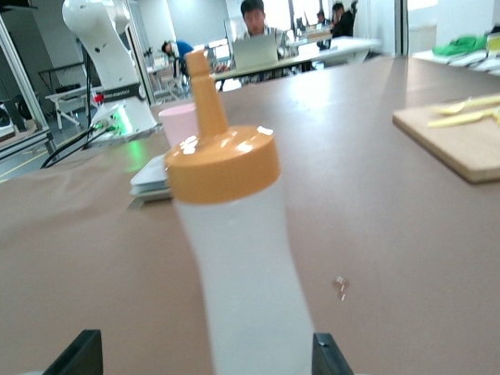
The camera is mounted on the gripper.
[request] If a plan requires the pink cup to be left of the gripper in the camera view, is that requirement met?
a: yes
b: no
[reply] a
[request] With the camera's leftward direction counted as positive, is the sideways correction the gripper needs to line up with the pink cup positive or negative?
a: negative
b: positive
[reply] b
